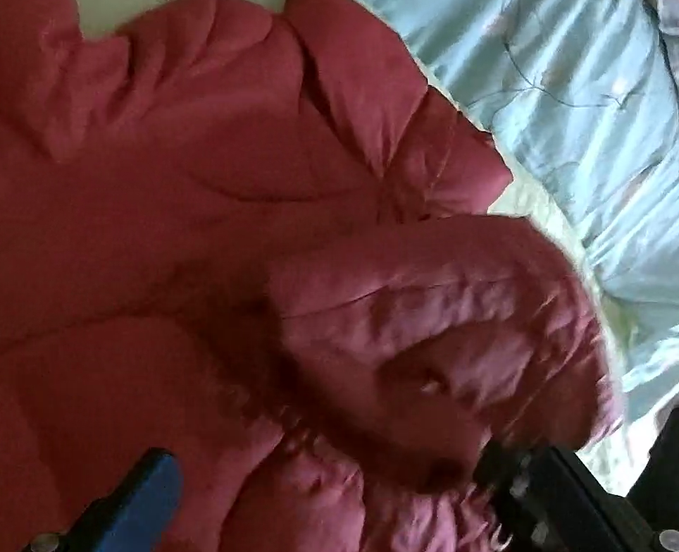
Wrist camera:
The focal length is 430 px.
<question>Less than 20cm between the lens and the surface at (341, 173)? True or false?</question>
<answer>false</answer>
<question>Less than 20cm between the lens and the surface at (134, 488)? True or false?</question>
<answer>true</answer>
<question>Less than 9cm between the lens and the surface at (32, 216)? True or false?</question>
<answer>false</answer>
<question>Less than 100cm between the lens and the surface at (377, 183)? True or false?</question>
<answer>true</answer>
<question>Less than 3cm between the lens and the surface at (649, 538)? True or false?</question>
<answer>false</answer>
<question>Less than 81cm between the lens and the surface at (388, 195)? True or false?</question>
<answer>true</answer>
